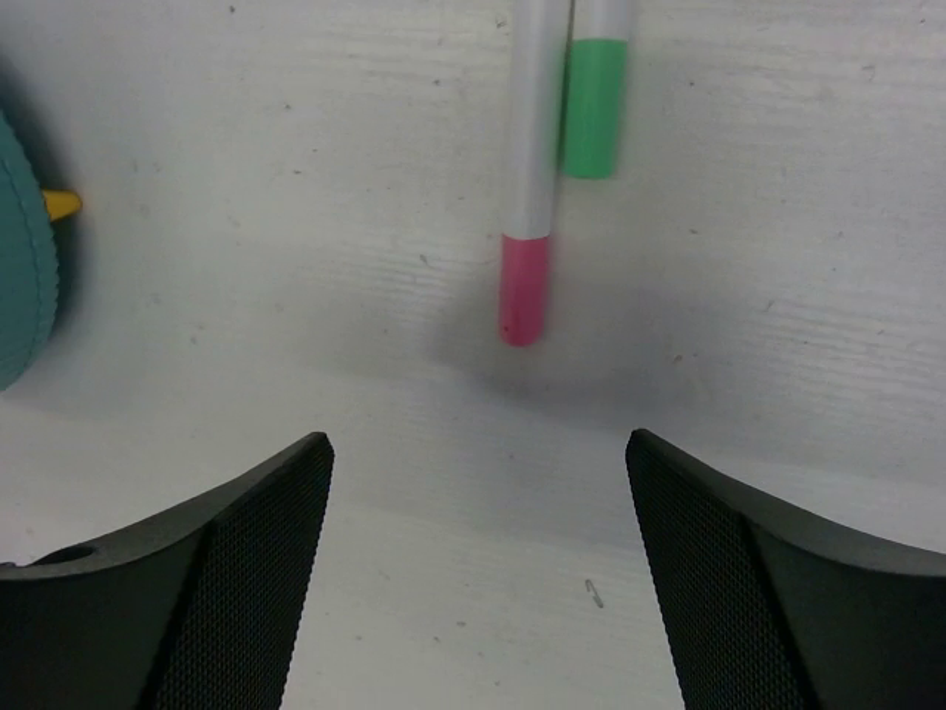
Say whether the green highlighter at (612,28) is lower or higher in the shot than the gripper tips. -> The green highlighter at (612,28) is higher in the shot.
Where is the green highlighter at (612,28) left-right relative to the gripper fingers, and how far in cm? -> It comes to 3.0 centimetres right.
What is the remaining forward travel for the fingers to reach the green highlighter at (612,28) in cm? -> Approximately 5.9 centimetres.
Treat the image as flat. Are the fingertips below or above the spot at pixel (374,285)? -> The fingertips appear below the spot at pixel (374,285) in the image.
